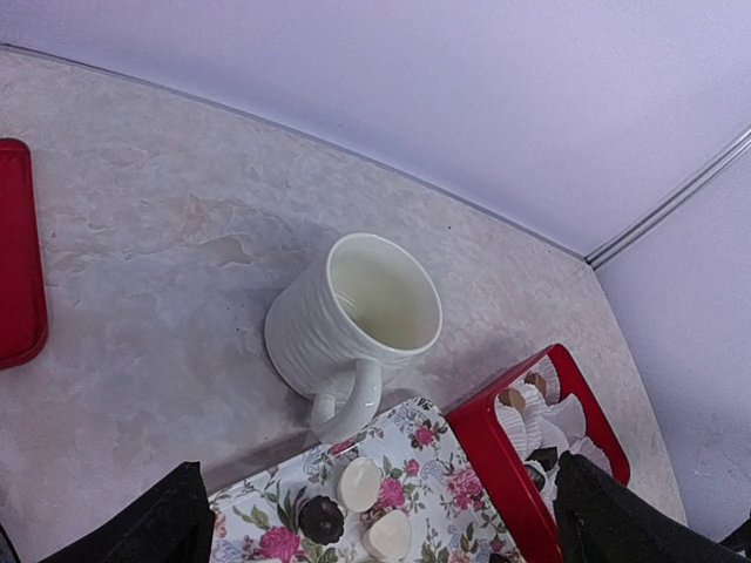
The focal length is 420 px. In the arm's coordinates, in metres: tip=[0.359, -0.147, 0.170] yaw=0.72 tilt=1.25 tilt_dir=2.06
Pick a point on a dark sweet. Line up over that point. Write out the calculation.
Dark sweet: at (322, 519)
Spot straight below the gripper: (222, 530)
Gap right in the picture ~ 0.054 m
Gap up in the picture ~ 0.013 m
Picture right, in the arm's axes = (cos(yaw), sin(yaw)) = (cos(0.72), sin(0.72)) = (0.752, 0.659)
Picture up, in the arm's axes = (-sin(yaw), cos(yaw)) = (-0.659, 0.752)
Move = gap right * picture right + gap up * picture up = 0.054 * (0.752, 0.659) + 0.013 * (-0.659, 0.752) = (0.032, 0.045) m
Target = tip + move = (0.359, -0.147) + (0.032, 0.045) = (0.391, -0.102) m
Length of the move = sqrt(0.032**2 + 0.045**2) = 0.055 m
Lined up already (within 0.02 m)? 0.055 >= 0.02, so no
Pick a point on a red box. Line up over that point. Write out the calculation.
Red box: at (491, 454)
Spot straight below the gripper: (222, 530)
Gap right in the picture ~ 0.187 m
Gap up in the picture ~ 0.070 m
Picture right, in the arm's axes = (cos(yaw), sin(yaw)) = (cos(0.72), sin(0.72)) = (0.752, 0.659)
Picture up, in the arm's axes = (-sin(yaw), cos(yaw)) = (-0.659, 0.752)
Move = gap right * picture right + gap up * picture up = 0.187 * (0.752, 0.659) + 0.070 * (-0.659, 0.752) = (0.094, 0.176) m
Target = tip + move = (0.359, -0.147) + (0.094, 0.176) = (0.453, 0.029) m
Length of the move = sqrt(0.094**2 + 0.176**2) = 0.200 m
Lined up already (within 0.02 m)? 0.200 >= 0.02, so no
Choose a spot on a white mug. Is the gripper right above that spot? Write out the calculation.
White mug: at (373, 310)
Spot straight below the gripper: (222, 530)
Gap right in the picture ~ 0.078 m
Gap up in the picture ~ 0.165 m
Picture right, in the arm's axes = (cos(yaw), sin(yaw)) = (cos(0.72), sin(0.72)) = (0.752, 0.659)
Picture up, in the arm's axes = (-sin(yaw), cos(yaw)) = (-0.659, 0.752)
Move = gap right * picture right + gap up * picture up = 0.078 * (0.752, 0.659) + 0.165 * (-0.659, 0.752) = (-0.050, 0.175) m
Target = tip + move = (0.359, -0.147) + (-0.050, 0.175) = (0.309, 0.028) m
Length of the move = sqrt((-0.050)**2 + 0.175**2) = 0.182 m
Lined up (within 0.02 m)? 0.182 >= 0.02, so no
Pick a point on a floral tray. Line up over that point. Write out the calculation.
Floral tray: at (431, 483)
Spot straight below the gripper: (222, 530)
Gap right in the picture ~ 0.155 m
Gap up in the picture ~ 0.052 m
Picture right, in the arm's axes = (cos(yaw), sin(yaw)) = (cos(0.72), sin(0.72)) = (0.752, 0.659)
Picture up, in the arm's axes = (-sin(yaw), cos(yaw)) = (-0.659, 0.752)
Move = gap right * picture right + gap up * picture up = 0.155 * (0.752, 0.659) + 0.052 * (-0.659, 0.752) = (0.082, 0.141) m
Target = tip + move = (0.359, -0.147) + (0.082, 0.141) = (0.441, -0.006) m
Length of the move = sqrt(0.082**2 + 0.141**2) = 0.163 m
Lined up already (within 0.02 m)? 0.163 >= 0.02, so no
